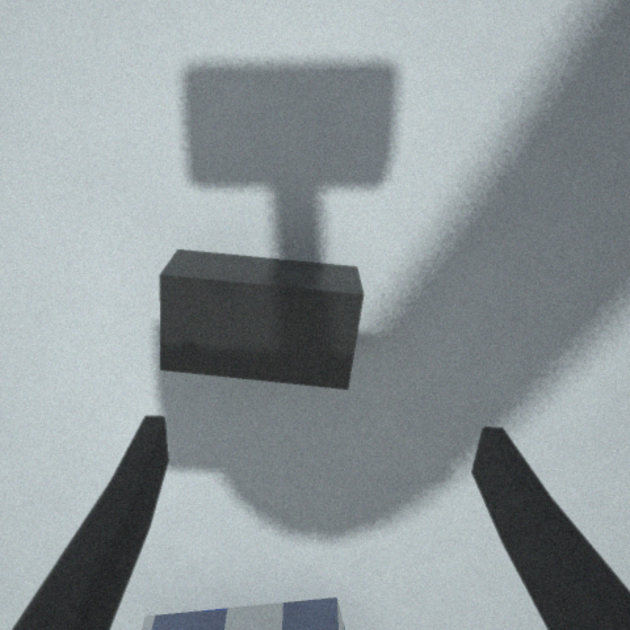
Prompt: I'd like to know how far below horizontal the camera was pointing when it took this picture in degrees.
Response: 65

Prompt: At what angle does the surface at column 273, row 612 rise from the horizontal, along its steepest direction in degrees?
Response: 90

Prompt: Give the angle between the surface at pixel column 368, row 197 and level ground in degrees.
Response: 0

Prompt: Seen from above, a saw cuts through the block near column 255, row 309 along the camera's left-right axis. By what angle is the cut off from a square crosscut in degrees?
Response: 82

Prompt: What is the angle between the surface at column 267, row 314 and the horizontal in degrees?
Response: 0

